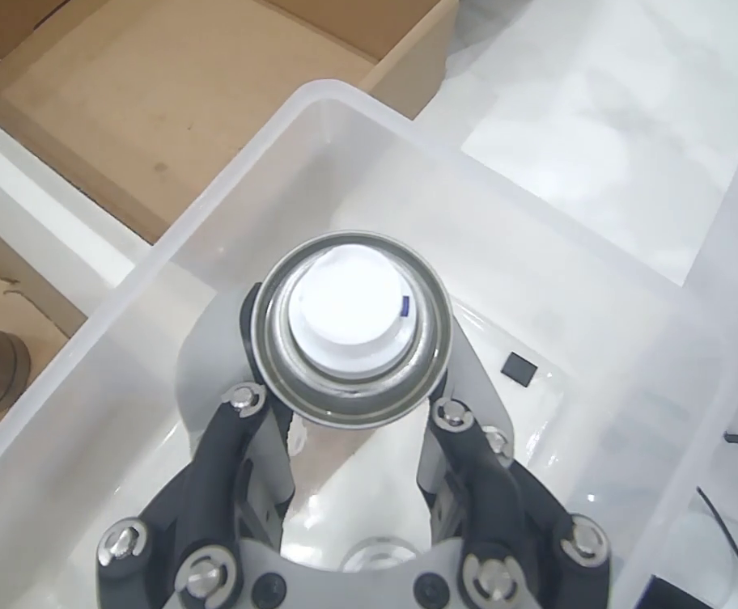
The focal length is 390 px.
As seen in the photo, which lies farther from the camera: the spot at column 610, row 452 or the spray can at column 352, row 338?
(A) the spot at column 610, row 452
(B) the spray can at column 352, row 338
(A) the spot at column 610, row 452
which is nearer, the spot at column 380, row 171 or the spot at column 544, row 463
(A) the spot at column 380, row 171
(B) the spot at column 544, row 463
(A) the spot at column 380, row 171
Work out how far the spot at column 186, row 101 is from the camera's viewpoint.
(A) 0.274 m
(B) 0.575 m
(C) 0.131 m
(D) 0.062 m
(A) 0.274 m
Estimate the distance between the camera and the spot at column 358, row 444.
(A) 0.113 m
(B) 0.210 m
(B) 0.210 m
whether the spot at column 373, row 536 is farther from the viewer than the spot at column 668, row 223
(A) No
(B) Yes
(A) No
